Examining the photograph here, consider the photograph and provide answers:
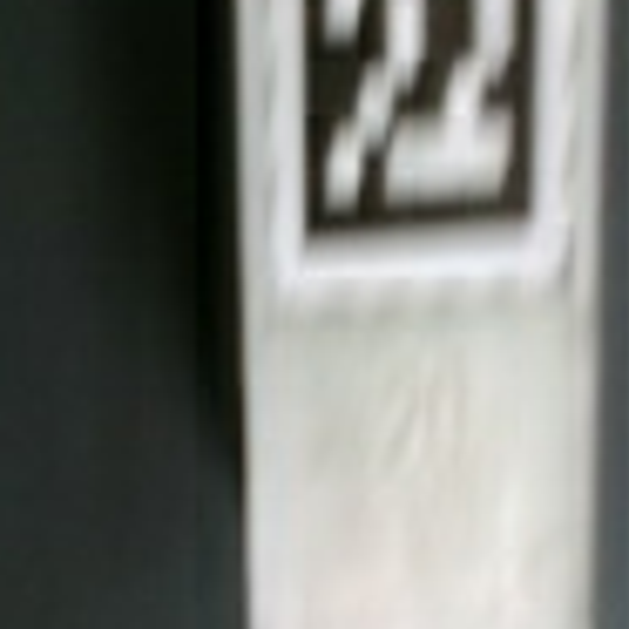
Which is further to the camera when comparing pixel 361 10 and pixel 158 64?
pixel 158 64

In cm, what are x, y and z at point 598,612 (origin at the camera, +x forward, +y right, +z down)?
(12.7, 3.4, 2.0)

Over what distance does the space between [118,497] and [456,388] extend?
0.152 feet

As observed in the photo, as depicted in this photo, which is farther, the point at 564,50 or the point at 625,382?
the point at 625,382

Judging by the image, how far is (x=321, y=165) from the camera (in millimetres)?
92

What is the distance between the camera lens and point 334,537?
0.311 feet

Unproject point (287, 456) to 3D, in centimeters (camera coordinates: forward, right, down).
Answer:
(9.4, -0.2, 0.7)

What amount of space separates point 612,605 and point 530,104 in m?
0.049

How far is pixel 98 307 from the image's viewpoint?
0.121m

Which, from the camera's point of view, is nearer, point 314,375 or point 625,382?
point 314,375

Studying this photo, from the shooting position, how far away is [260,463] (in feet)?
0.309

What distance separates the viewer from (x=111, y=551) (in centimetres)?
12.3

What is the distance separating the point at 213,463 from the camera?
0.123 metres

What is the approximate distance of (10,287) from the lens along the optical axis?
0.396 ft

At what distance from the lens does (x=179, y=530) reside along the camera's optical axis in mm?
124

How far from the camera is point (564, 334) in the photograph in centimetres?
9.5

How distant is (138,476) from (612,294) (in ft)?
0.185

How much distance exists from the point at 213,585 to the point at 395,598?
35 mm

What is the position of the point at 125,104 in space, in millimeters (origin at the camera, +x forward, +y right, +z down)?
(120, -21, -13)
